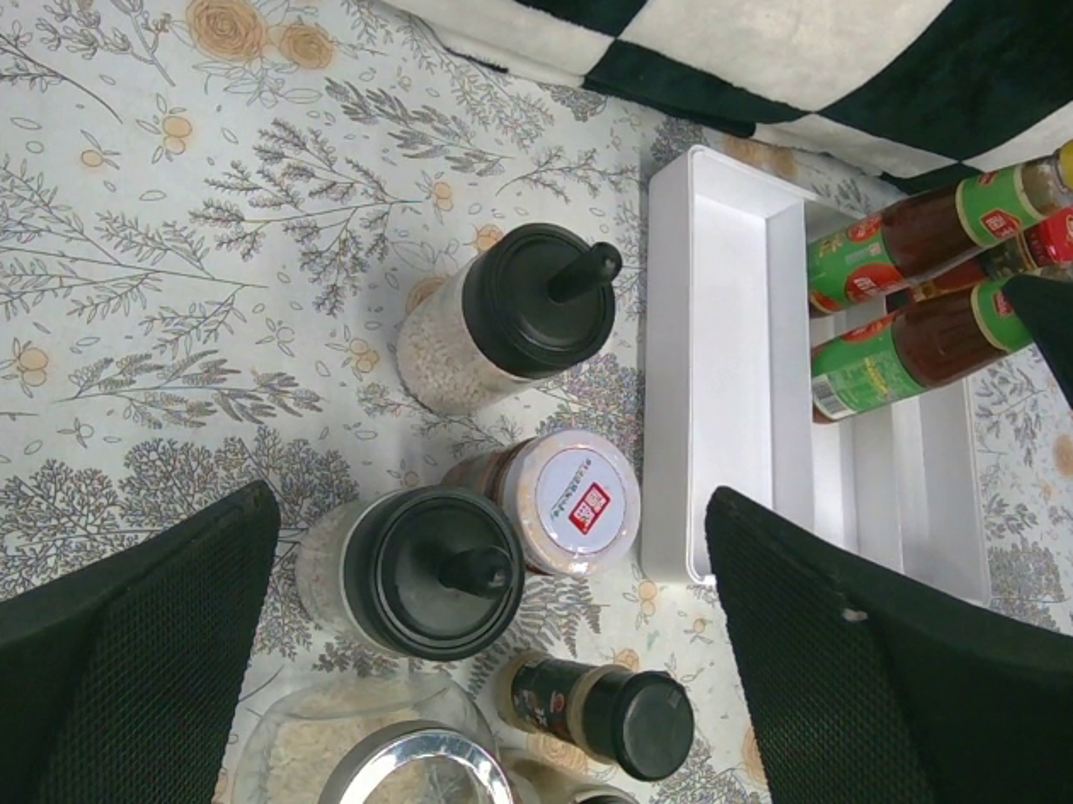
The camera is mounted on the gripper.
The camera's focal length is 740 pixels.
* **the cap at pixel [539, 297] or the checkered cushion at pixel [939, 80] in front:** cap
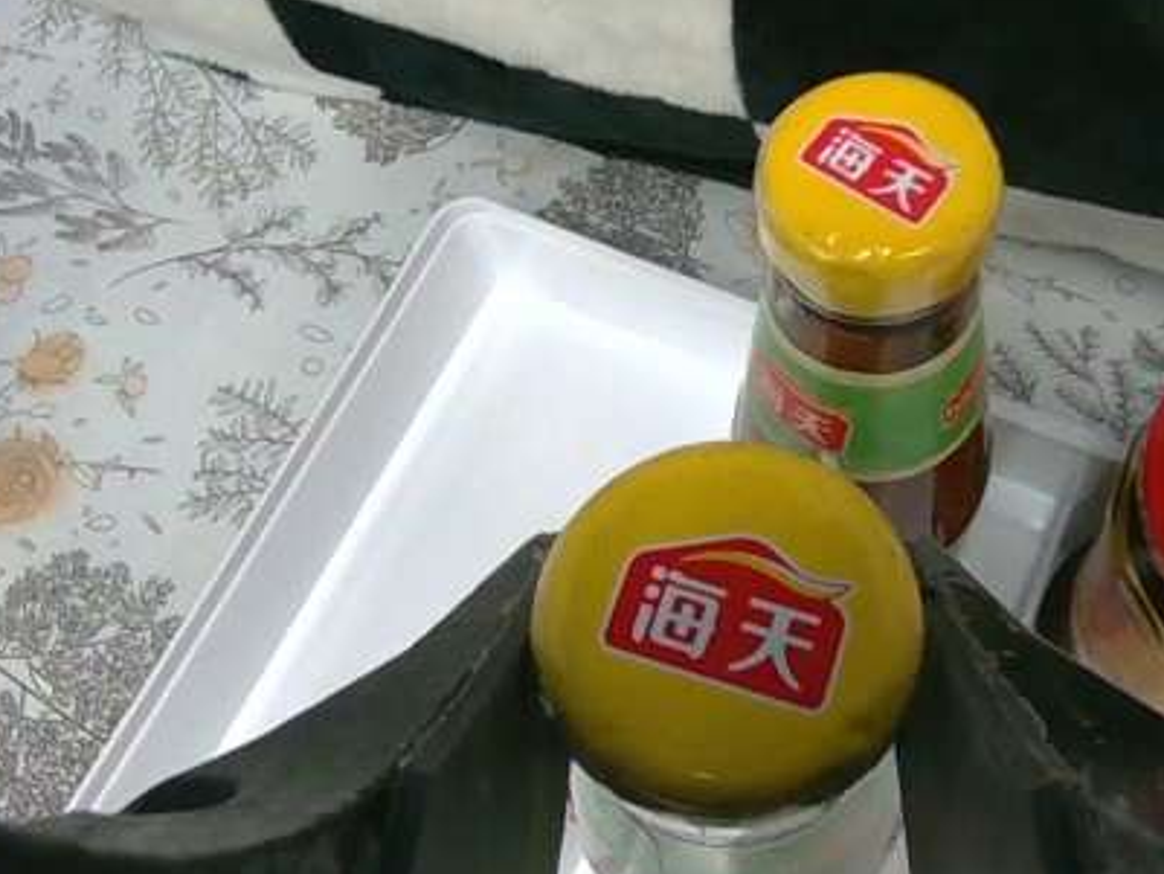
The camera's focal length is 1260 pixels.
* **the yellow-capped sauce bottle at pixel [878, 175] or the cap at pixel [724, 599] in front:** cap
